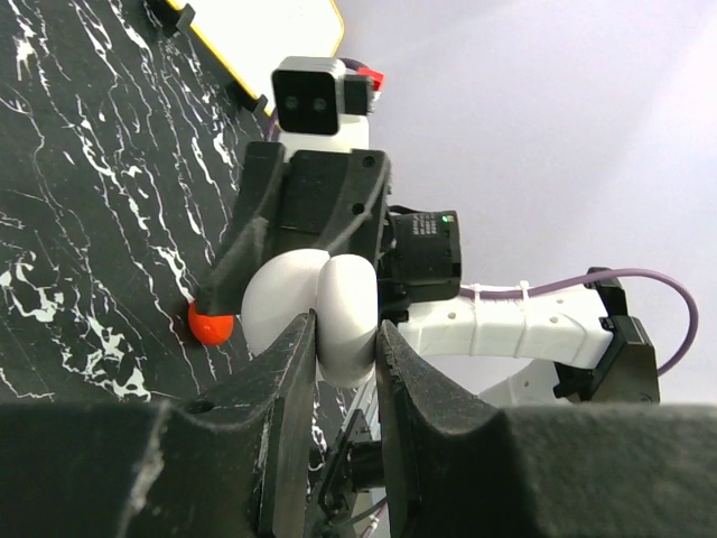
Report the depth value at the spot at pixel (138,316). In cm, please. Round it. 34 cm
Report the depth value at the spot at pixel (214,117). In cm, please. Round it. 53 cm
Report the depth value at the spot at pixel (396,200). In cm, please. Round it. 77 cm
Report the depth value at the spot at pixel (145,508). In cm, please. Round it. 4 cm
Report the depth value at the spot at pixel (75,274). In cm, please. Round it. 30 cm
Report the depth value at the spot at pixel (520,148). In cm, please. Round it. 70 cm
